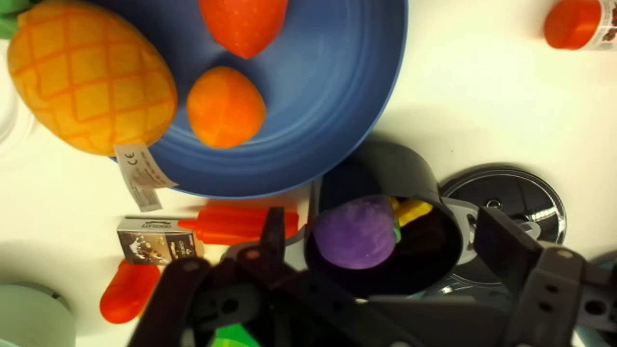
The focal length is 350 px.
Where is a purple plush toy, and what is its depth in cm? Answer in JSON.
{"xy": [356, 234], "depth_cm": 25.4}
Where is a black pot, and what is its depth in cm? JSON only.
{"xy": [400, 168], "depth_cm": 25.7}
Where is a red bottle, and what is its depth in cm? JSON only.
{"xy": [241, 225], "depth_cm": 32.7}
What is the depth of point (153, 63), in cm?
22.4
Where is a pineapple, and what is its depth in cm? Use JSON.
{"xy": [91, 82], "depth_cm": 19.6}
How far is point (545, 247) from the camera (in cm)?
12.0
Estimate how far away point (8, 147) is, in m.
0.312
